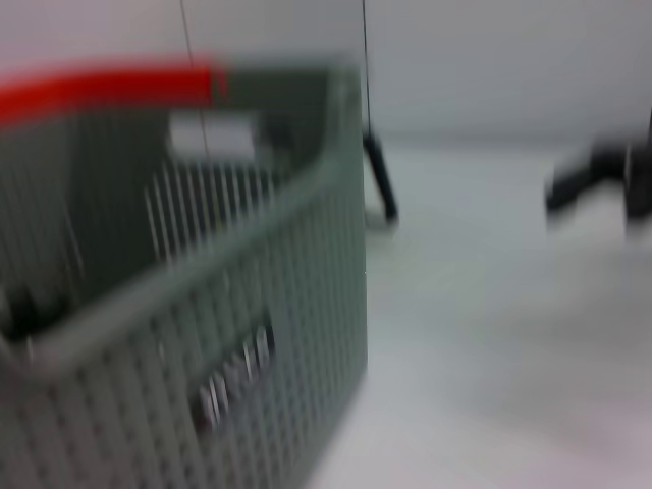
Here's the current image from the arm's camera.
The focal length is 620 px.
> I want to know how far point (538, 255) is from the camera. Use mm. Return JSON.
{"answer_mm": 559}
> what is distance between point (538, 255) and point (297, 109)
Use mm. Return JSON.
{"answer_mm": 280}
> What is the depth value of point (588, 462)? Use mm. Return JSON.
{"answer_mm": 336}
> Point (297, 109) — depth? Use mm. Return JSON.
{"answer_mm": 401}
